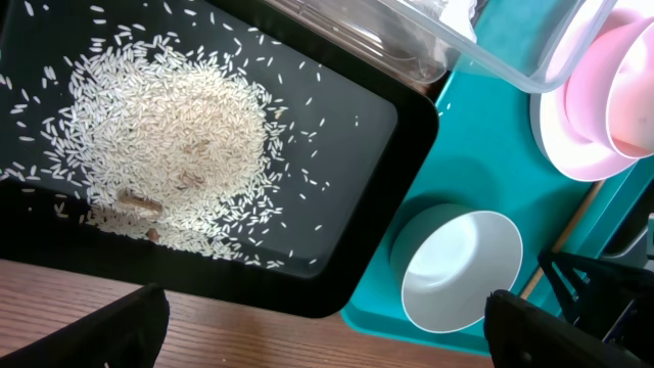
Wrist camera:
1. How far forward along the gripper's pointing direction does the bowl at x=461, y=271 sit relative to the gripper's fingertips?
19.4 centimeters more.
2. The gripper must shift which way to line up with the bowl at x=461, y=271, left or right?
Right, no doubt.
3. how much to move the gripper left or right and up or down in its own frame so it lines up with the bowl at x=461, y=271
You'd move 13.6 centimeters right and 15.5 centimeters down.
